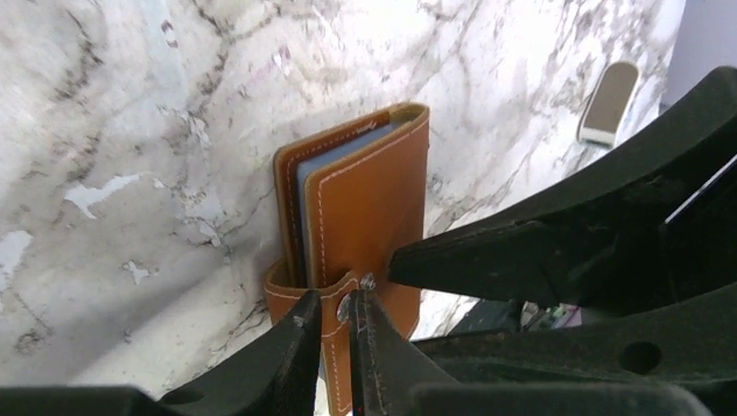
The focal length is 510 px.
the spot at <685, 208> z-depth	0.156 m
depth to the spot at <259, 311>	0.179 m
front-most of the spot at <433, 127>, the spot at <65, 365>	The spot at <65, 365>
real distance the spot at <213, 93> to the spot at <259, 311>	0.079 m
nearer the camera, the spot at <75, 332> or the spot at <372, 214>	The spot at <75, 332>
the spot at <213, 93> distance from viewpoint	0.140 m
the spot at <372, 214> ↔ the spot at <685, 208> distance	0.098 m
